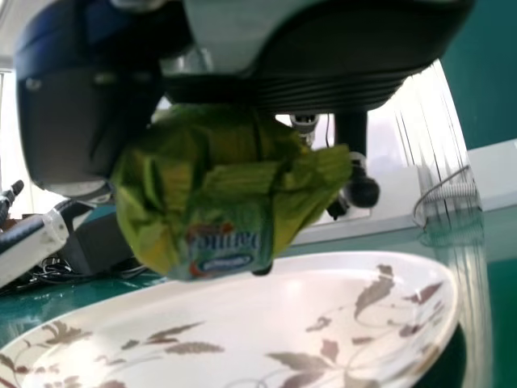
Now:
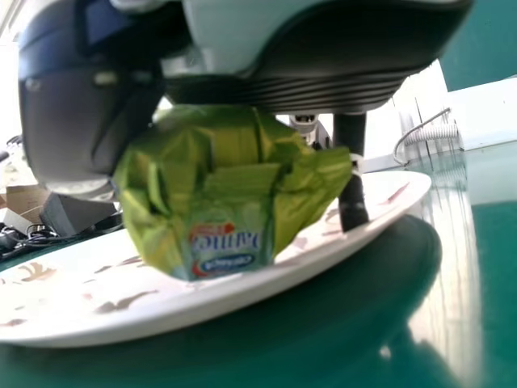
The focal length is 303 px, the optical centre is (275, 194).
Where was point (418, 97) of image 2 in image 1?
[436, 154]
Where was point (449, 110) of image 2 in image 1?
[468, 167]
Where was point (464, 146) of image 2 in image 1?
[482, 206]
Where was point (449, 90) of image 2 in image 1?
[468, 147]
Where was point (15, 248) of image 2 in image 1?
[30, 281]
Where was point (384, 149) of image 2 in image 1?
[402, 208]
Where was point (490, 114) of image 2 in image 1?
[509, 174]
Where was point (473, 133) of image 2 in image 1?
[493, 192]
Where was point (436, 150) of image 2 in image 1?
[454, 208]
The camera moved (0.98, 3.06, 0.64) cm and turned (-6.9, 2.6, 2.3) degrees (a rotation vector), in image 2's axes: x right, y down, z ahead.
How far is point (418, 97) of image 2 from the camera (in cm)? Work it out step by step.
Same point in image 1: (436, 154)
Lens distortion: too large to triangulate
Estimated depth ~ 51.5 cm
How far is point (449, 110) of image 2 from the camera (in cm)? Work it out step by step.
Same point in image 1: (468, 167)
Lens distortion: too large to triangulate
Estimated depth ~ 47.7 cm
